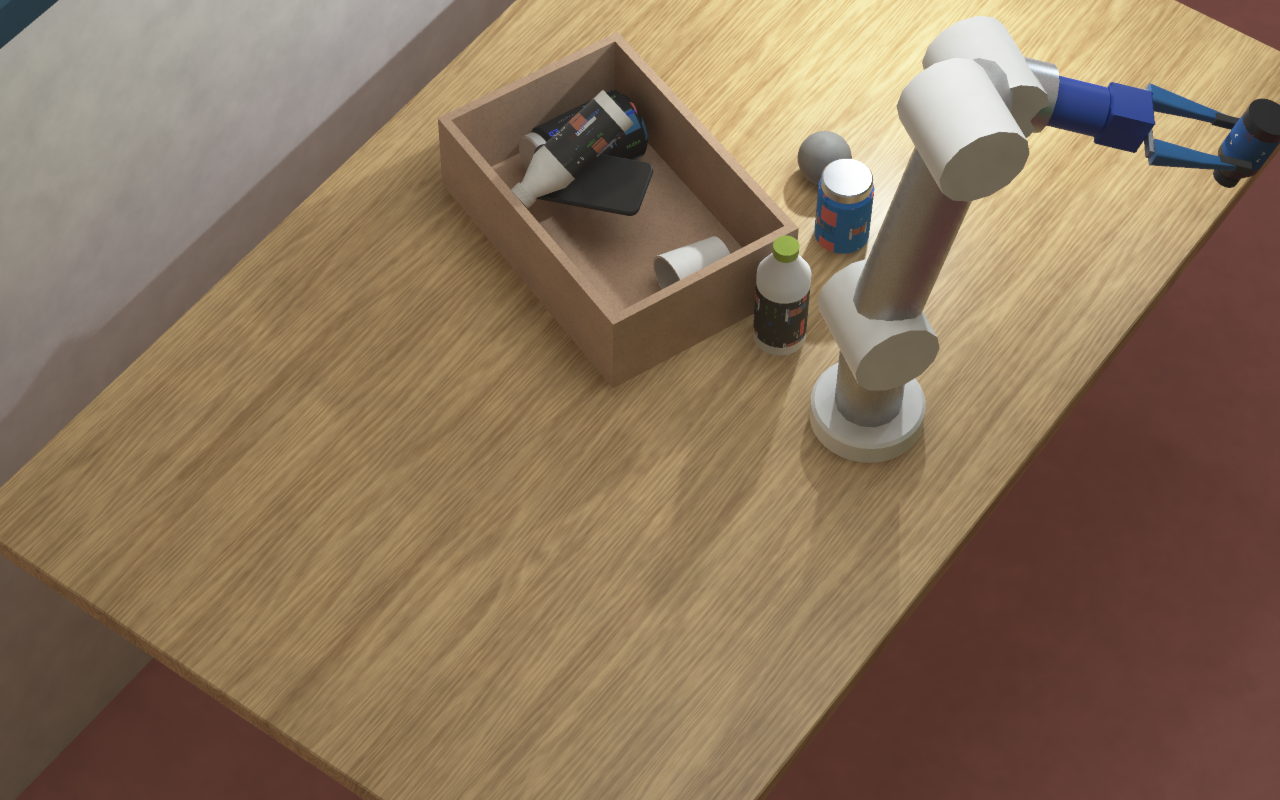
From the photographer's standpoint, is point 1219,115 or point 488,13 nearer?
point 1219,115

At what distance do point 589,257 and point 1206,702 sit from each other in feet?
4.006

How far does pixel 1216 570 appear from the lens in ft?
13.642

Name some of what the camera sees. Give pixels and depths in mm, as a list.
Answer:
- ball (821, 153): 3440 mm

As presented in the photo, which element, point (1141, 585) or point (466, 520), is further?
point (1141, 585)

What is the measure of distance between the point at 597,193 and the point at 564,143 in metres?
0.075

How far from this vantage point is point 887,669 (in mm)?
4051

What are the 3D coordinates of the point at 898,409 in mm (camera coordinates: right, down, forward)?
(296, 11, 3227)

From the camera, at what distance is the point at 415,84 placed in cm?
386.6

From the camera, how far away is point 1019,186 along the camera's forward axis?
3492 mm

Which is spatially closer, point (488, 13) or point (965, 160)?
point (965, 160)

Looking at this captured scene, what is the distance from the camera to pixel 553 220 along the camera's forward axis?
344.8 cm

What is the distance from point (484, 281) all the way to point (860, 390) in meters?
0.504

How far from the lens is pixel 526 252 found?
3339mm

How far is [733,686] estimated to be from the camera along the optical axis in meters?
3.057

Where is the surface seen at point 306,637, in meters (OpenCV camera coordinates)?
(-0.365, 0.260, 3.090)

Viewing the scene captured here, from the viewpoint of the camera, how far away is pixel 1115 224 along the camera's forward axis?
11.340 feet

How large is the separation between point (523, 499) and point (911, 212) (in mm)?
571
